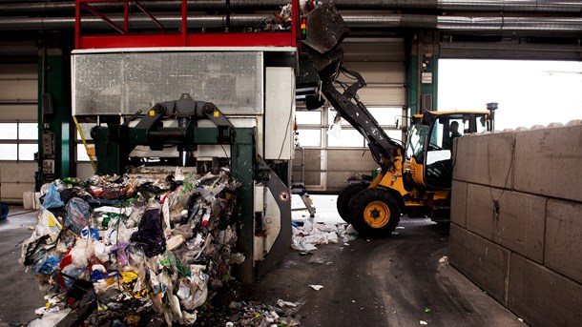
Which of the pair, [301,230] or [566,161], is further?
[301,230]

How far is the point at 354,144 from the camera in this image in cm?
1263

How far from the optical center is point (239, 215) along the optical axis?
12.6 ft

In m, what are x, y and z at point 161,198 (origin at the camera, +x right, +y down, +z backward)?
(-0.90, 0.25, -2.62)

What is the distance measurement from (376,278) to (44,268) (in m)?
3.72

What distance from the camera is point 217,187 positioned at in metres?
3.08

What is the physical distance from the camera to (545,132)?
3287 mm

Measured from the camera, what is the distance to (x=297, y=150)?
12688 millimetres

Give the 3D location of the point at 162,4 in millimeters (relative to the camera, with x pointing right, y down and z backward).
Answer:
(-3399, -4221, -9938)

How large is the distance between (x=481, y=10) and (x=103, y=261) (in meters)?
10.8

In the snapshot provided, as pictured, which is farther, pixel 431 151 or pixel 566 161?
pixel 431 151

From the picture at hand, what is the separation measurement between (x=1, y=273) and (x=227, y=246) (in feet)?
12.3

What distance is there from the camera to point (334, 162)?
1262cm

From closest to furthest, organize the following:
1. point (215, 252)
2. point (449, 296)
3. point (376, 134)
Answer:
point (215, 252), point (449, 296), point (376, 134)

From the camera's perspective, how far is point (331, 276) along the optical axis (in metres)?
4.87

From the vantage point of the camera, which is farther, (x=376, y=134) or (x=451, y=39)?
(x=451, y=39)

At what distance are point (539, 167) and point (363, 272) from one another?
102 inches

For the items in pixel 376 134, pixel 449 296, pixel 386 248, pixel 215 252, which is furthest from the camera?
pixel 376 134

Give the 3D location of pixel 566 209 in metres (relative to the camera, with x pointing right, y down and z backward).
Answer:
(2.19, 0.36, -2.99)

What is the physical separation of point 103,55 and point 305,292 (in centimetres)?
350

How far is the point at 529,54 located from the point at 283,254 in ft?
37.7

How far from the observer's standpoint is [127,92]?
4141 millimetres

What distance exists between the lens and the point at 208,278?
8.47 ft
